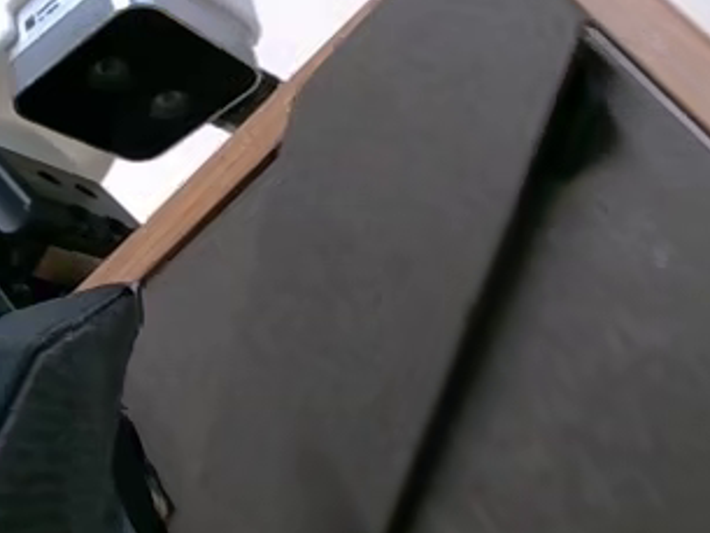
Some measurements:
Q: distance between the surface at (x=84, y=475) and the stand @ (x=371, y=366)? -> about 7.1 cm
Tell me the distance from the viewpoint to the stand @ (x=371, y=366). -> about 14.7 cm
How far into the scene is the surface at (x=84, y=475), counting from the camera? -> about 8.1 cm
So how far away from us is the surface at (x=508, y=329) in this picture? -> about 13.9 cm
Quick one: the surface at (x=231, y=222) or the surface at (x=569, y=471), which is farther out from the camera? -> the surface at (x=231, y=222)
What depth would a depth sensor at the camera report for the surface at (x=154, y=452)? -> about 17.2 cm
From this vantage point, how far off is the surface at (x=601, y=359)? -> about 13.1 cm
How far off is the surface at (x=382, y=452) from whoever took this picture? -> about 14.2 cm
